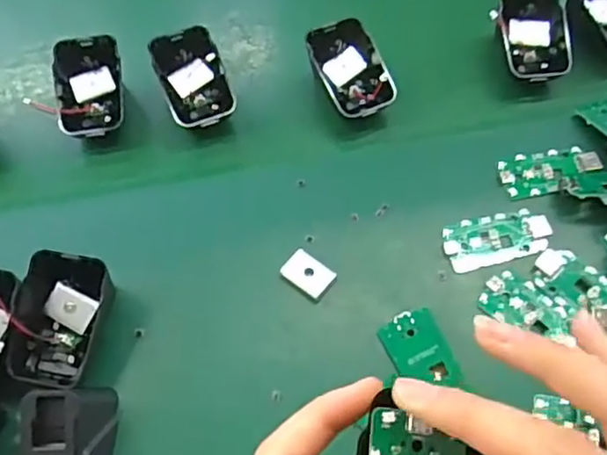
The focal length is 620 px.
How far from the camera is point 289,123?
1.417 ft

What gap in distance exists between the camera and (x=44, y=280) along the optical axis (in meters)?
0.34

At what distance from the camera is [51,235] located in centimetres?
41.2

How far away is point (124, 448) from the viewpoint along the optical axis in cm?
33.2

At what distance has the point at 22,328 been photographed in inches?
12.98

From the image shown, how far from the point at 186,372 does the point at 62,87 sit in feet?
0.71

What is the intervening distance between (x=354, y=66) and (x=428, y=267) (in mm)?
160

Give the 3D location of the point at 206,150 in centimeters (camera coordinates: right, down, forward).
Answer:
(-6.7, -5.3, 42.8)

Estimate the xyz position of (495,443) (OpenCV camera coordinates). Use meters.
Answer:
(0.056, 0.063, 0.181)

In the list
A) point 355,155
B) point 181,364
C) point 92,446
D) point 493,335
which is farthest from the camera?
point 355,155

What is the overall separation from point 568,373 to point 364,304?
181 millimetres

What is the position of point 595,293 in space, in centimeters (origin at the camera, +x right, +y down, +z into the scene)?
(16.7, 3.8, 35.7)

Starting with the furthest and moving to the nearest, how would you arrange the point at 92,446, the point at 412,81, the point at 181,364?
the point at 412,81
the point at 181,364
the point at 92,446

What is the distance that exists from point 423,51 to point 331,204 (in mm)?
164

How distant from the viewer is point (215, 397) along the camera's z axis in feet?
1.14

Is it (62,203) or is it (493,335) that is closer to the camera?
(493,335)

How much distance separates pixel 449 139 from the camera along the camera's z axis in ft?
1.40

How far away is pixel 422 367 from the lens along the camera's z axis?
0.34 metres

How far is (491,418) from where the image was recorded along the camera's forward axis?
7.21 inches

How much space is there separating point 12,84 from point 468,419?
1.360 ft

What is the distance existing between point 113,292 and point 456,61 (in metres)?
0.30

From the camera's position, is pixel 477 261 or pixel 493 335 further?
pixel 477 261

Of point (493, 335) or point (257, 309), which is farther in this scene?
point (257, 309)
